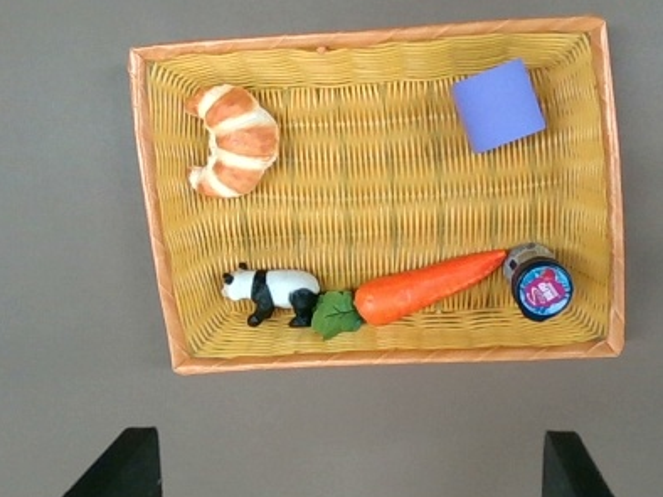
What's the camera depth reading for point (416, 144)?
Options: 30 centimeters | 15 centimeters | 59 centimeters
59 centimeters
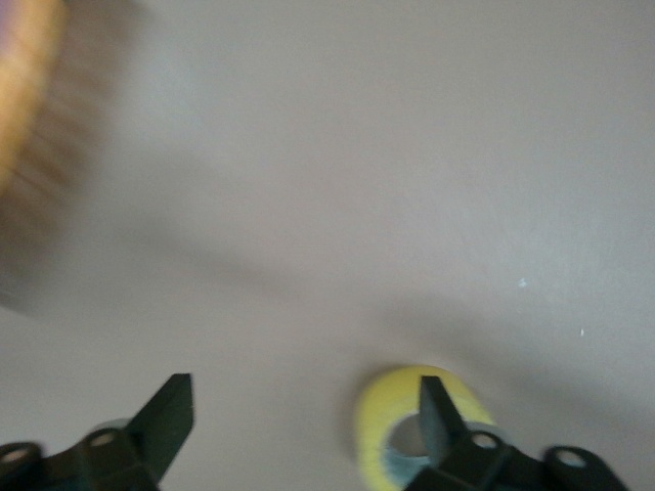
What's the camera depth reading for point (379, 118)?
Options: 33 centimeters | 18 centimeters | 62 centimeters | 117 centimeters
33 centimeters
